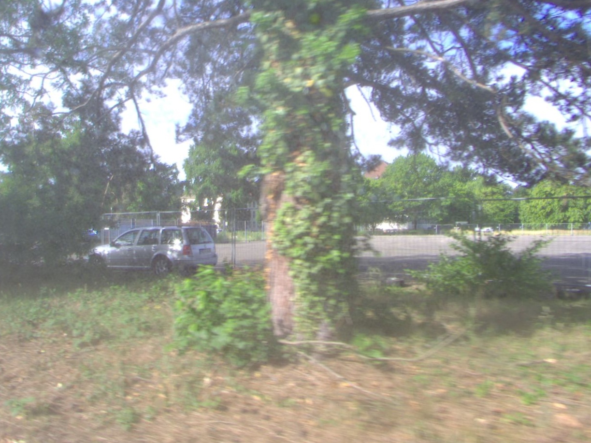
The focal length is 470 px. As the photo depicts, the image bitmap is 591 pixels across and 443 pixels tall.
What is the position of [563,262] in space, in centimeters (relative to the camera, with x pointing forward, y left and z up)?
(2000, -1027, -153)

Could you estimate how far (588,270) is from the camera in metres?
16.1

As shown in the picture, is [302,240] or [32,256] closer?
[302,240]

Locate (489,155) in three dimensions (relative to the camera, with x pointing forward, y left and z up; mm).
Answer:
(13188, -4973, 1626)

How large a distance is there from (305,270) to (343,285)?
14.6 inches

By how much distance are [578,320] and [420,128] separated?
7.29 metres

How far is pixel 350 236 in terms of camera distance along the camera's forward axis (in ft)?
13.5

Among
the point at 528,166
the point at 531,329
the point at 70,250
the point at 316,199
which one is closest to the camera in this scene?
the point at 316,199

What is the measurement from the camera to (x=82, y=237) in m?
12.1

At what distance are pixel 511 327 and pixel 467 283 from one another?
416 centimetres

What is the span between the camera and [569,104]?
10.4m

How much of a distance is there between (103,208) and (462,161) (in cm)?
867

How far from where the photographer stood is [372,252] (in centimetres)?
410

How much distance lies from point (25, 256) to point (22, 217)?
1098 millimetres

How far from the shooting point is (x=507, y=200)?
1140 cm

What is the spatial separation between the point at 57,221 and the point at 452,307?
306 inches

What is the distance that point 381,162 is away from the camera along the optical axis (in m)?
14.0

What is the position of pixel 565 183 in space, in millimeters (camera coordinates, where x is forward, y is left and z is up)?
(10451, -5378, 731)

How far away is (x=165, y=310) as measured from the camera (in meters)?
6.09

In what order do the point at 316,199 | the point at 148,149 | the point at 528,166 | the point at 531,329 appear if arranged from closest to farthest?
1. the point at 316,199
2. the point at 531,329
3. the point at 148,149
4. the point at 528,166

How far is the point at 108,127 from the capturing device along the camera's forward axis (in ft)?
32.7

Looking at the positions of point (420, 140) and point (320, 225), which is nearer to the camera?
point (320, 225)

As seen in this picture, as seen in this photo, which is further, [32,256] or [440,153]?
[440,153]
